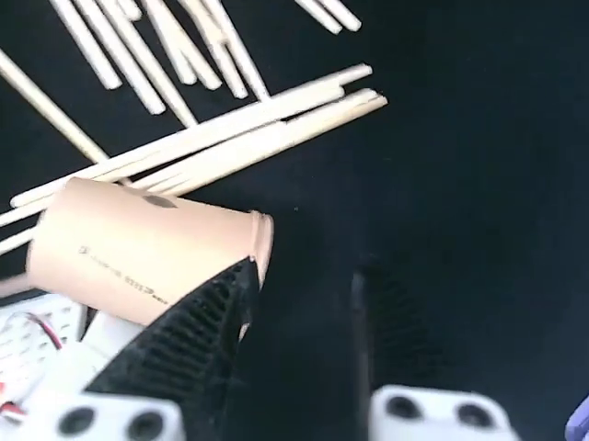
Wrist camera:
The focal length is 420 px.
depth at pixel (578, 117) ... 10in
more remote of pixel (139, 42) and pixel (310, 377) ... pixel (310, 377)
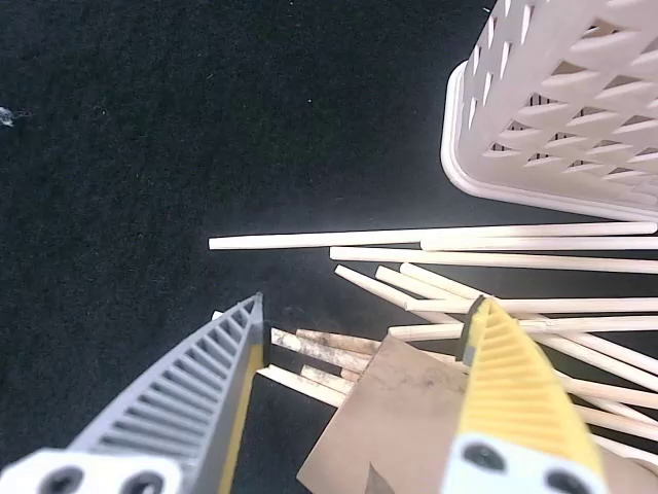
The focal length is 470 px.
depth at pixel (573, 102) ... 6in
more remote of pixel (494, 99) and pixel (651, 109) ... pixel (494, 99)
